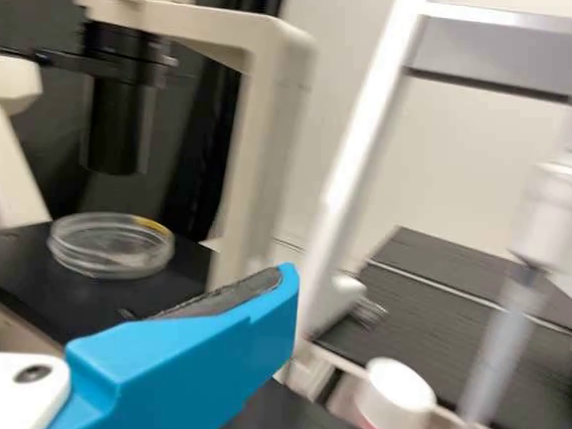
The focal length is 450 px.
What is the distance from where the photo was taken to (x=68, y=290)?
13.91 inches

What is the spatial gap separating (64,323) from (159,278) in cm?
10.0

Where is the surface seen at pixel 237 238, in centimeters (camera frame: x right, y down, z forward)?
(-3.3, 1.6, 30.1)

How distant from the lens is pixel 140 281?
389 millimetres

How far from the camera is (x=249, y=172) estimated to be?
0.287 meters

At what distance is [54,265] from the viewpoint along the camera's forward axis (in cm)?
38.9

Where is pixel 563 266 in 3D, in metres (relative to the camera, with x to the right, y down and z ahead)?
(0.163, 0.030, 0.264)

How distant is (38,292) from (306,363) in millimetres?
218

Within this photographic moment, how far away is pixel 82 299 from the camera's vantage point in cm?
34.5

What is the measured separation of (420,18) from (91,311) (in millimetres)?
319

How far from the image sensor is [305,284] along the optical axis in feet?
1.119

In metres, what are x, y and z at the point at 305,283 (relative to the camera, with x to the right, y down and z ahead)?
(0.015, 0.052, 0.341)

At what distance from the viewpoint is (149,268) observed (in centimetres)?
40.2

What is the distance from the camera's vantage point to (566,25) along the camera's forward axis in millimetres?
282

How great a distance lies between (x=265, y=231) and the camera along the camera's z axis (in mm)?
320
